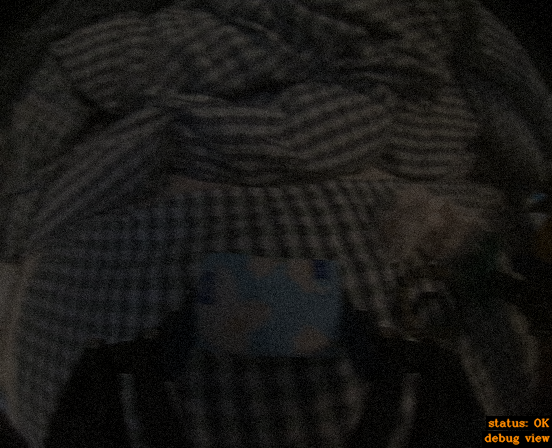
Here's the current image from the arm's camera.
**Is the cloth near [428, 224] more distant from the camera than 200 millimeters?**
No.

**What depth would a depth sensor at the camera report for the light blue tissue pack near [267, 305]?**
About 99 millimeters from the camera.

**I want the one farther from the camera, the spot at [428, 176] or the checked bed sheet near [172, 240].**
The spot at [428, 176] is deeper.

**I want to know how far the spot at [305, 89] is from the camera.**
Close to 179 millimeters.

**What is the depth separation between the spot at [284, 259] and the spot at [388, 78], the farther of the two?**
39 millimeters farther.

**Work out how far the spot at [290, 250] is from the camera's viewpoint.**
Its depth is about 163 millimeters.

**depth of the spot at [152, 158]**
Looks like 173 millimeters.

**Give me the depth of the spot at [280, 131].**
It's 190 millimeters away.

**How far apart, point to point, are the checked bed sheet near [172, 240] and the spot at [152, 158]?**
Just about 84 millimeters.

